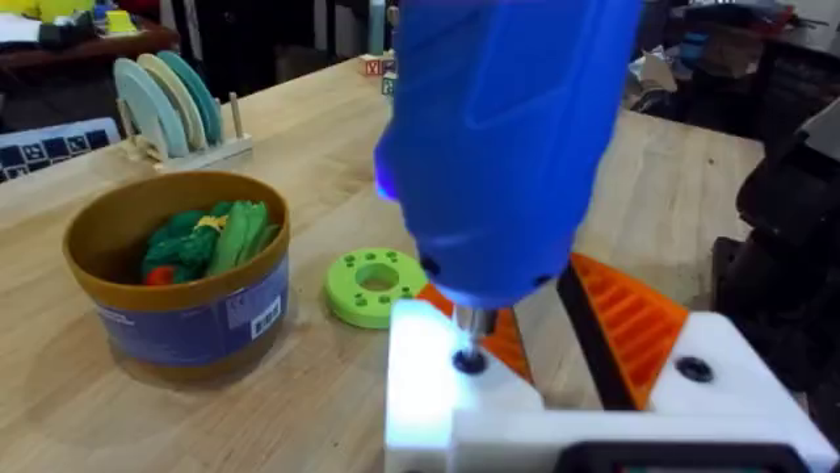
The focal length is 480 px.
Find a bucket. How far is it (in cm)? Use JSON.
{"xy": [193, 327], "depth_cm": 29.0}
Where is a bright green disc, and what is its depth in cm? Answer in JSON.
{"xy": [374, 276], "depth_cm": 42.8}
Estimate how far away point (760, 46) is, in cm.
159.8
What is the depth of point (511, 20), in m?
0.067
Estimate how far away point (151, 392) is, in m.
0.325
